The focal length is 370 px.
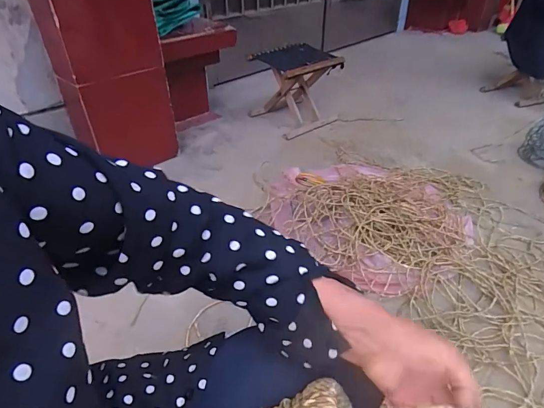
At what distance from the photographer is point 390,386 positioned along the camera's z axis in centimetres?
33.8

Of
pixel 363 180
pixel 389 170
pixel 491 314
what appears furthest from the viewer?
pixel 389 170

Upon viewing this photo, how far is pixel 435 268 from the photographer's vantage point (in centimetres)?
99.7

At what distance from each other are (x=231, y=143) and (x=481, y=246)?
3.256ft

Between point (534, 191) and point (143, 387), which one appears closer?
point (143, 387)

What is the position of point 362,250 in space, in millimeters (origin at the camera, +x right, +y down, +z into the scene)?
(251, 126, 1013)

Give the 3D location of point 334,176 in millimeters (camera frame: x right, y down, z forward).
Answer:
(233, -105, 1364)

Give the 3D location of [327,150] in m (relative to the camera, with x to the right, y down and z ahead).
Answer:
(0.244, -0.235, 1.595)

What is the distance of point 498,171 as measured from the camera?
1.508m

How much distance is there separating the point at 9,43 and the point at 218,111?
3.295 feet

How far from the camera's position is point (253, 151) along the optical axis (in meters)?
1.473

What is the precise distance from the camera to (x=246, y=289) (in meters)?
0.344

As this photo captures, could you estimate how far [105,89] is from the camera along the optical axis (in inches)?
58.34

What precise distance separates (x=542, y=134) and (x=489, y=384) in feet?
3.866

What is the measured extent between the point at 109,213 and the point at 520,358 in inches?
37.66

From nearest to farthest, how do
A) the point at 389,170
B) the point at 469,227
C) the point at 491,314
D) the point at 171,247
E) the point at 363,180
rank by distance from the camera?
1. the point at 171,247
2. the point at 491,314
3. the point at 469,227
4. the point at 363,180
5. the point at 389,170

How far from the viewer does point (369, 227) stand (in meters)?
1.069

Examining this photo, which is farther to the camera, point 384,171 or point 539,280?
point 384,171

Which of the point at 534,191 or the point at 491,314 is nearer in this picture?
the point at 491,314

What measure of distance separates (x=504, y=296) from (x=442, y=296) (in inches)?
6.65

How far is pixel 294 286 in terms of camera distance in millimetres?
338

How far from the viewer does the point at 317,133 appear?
171.1 centimetres

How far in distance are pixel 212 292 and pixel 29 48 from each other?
1.118 meters
